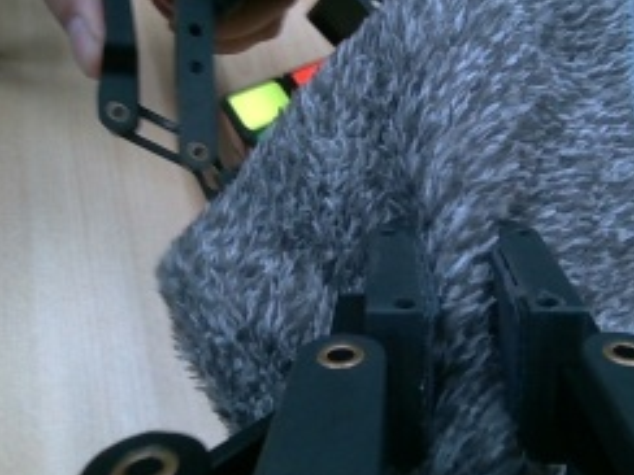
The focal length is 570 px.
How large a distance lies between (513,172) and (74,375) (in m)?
0.17

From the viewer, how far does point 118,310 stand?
0.730 ft

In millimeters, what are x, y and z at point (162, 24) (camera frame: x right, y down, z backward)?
(-84, -117, -323)

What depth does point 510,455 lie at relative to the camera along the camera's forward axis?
0.273 feet

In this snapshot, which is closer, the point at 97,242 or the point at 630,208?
the point at 630,208

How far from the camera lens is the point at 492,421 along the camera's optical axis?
0.09 meters

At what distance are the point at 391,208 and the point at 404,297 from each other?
36 mm

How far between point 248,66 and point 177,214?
3.96 inches

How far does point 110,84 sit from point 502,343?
0.401 feet

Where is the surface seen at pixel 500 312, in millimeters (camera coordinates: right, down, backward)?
(29, 12, -87)

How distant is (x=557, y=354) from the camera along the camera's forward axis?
0.07 m

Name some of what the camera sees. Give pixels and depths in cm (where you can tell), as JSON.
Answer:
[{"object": "cube", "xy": [263, 105]}, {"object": "cloth", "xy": [479, 133], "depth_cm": 10.9}]

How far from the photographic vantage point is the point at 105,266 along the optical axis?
0.769 feet

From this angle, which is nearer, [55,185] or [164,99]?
[55,185]

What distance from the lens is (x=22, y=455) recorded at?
19.4 cm

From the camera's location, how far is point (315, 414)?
0.202ft

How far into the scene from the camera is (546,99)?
0.12 m

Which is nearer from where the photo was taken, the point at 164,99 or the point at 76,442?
the point at 76,442
